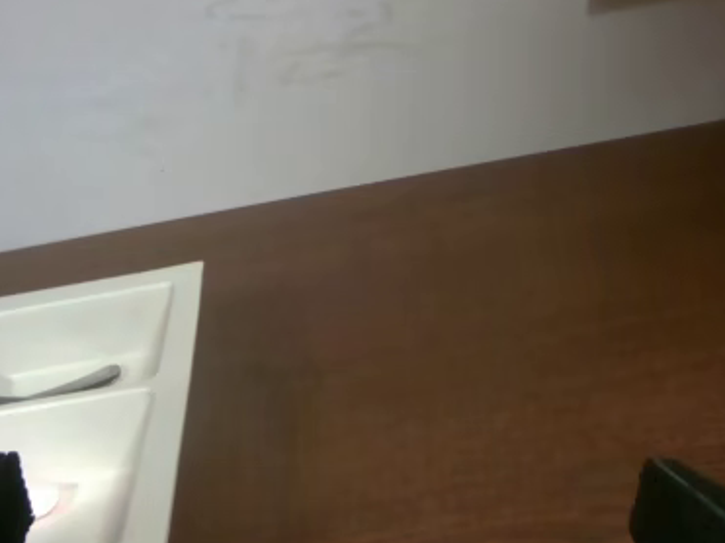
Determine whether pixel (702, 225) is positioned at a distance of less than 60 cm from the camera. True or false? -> true
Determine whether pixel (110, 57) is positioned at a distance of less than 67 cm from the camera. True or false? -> true
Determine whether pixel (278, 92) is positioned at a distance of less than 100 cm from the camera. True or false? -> true
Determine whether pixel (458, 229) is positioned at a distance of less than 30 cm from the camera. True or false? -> false
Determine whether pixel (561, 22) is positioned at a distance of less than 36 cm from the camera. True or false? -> false
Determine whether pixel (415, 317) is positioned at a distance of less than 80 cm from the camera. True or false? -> true
